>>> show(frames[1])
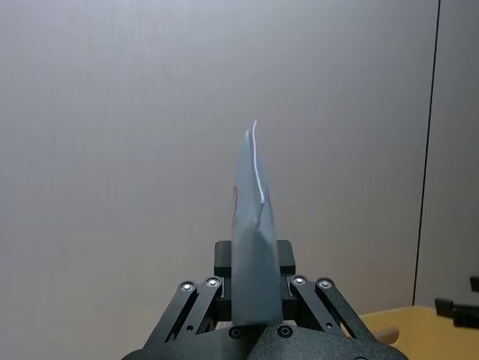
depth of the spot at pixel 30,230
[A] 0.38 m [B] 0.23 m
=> [A]
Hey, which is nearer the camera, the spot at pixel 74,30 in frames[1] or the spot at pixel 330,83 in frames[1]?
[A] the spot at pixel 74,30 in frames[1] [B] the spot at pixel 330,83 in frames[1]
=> [A]
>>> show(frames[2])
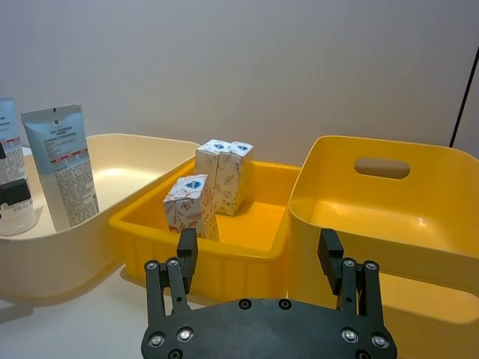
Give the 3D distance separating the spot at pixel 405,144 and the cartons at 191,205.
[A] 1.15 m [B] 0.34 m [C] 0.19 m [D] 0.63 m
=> [B]
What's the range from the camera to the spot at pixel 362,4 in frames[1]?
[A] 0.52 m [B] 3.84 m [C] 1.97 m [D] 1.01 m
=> [A]
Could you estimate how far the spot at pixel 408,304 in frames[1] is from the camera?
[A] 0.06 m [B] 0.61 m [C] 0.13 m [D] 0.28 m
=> [B]
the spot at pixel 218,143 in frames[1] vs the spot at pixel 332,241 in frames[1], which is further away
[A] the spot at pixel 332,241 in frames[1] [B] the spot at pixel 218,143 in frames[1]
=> [A]
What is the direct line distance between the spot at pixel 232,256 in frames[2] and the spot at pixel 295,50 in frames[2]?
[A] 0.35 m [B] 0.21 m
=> [A]
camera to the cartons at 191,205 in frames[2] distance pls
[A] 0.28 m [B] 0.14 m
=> [A]
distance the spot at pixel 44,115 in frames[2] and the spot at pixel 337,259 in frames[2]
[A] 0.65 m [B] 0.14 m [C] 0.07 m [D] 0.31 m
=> [D]
